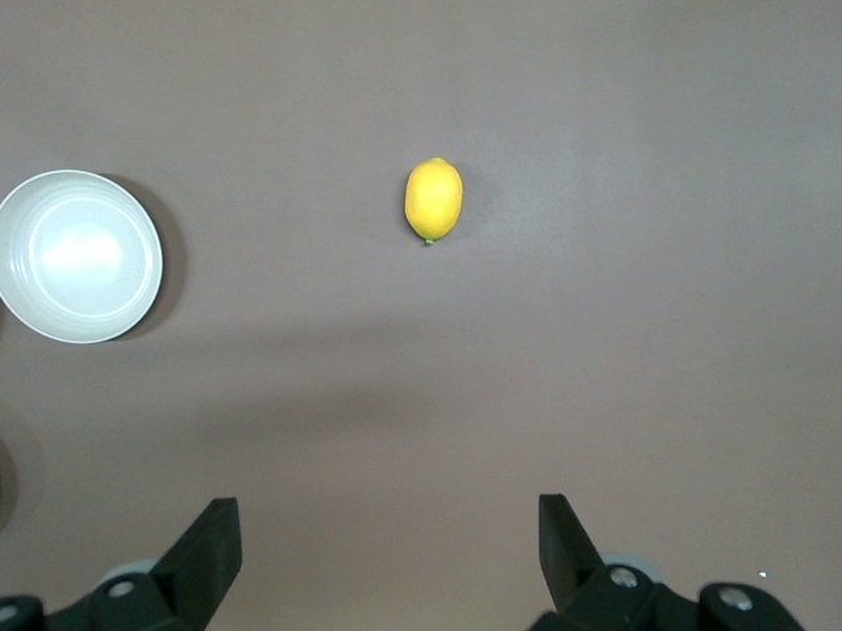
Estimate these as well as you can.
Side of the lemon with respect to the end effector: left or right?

Right.

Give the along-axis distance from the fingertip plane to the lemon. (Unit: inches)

15.4 inches.

